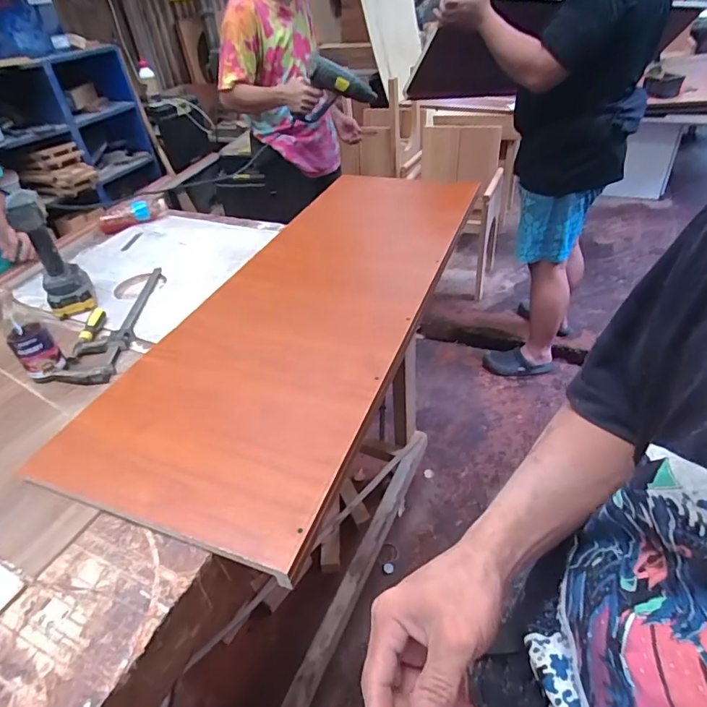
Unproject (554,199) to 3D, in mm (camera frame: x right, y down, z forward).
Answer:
(666, -513, 1559)

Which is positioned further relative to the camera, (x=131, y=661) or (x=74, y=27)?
(x=74, y=27)

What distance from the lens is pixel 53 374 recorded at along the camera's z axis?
0.801m

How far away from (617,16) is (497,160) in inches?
46.57

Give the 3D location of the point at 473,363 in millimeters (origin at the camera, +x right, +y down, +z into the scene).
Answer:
(513, 42, 2001)

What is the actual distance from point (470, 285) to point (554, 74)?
126.9 centimetres

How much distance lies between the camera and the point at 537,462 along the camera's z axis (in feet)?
1.269

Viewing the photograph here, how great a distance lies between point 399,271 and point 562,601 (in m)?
0.695

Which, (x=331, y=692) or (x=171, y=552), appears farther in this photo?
(x=331, y=692)

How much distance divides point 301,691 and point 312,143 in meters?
1.690

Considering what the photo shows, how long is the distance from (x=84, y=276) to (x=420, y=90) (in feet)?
4.127

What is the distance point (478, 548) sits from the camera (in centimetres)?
33.9

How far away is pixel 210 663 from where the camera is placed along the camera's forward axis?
1139mm

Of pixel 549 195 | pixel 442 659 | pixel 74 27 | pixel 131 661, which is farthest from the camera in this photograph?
pixel 74 27

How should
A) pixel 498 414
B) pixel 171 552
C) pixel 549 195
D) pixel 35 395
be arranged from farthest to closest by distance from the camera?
1. pixel 498 414
2. pixel 549 195
3. pixel 35 395
4. pixel 171 552

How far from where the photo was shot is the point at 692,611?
10.82 inches

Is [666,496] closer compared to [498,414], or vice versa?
[666,496]

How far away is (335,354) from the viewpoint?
0.794 metres

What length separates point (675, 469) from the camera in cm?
26.3

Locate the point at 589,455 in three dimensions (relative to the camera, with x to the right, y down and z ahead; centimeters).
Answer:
(19.4, 8.4, 38.6)

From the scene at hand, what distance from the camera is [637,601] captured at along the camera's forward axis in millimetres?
313

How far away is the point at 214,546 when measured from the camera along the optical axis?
535 millimetres

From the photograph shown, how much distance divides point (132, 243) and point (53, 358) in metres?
0.522
